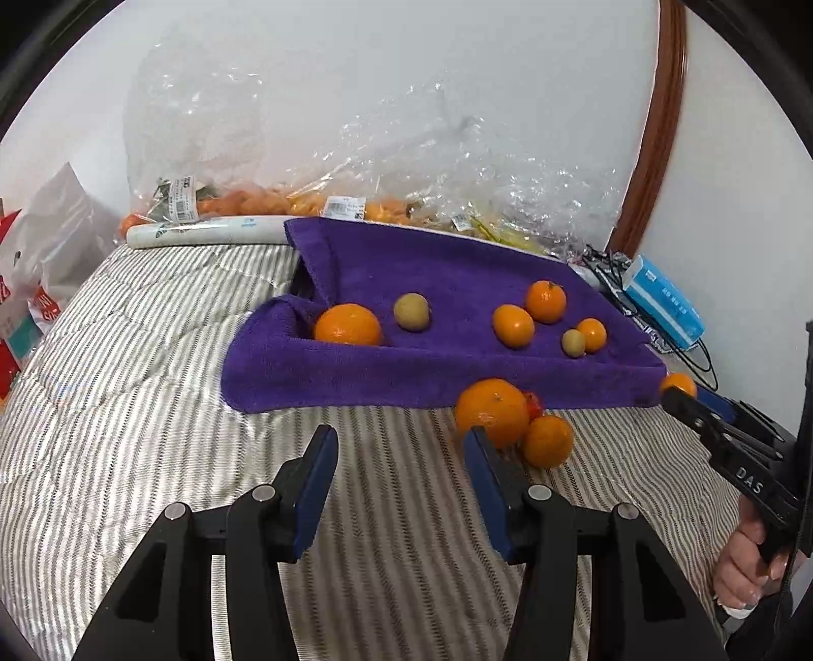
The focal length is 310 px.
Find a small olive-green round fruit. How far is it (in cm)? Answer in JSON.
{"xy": [410, 310], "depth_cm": 22.3}
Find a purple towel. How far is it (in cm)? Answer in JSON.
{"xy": [365, 265], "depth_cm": 30.1}
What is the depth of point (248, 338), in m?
0.155
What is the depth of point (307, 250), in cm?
23.9
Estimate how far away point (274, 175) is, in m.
0.368
